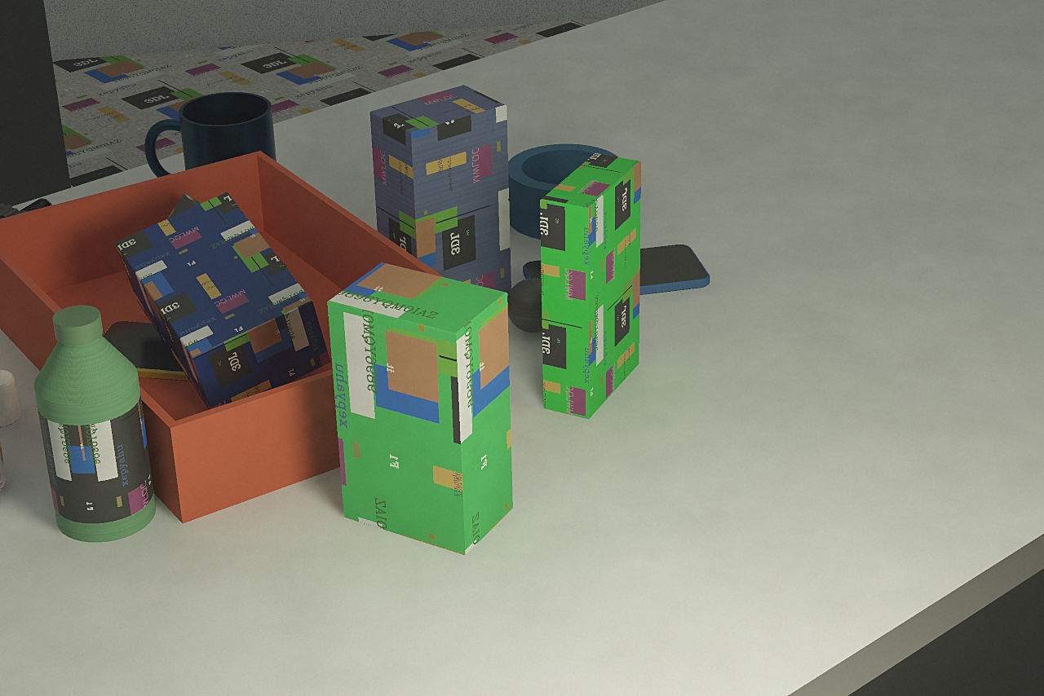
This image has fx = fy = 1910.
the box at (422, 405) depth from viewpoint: 1.20 metres
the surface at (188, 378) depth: 1.43 metres
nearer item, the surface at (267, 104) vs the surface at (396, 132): The surface at (396, 132)
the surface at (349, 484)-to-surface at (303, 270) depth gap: 0.34 metres
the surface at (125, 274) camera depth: 1.61 metres
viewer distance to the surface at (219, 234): 1.45 metres
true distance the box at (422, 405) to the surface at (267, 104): 0.58 metres
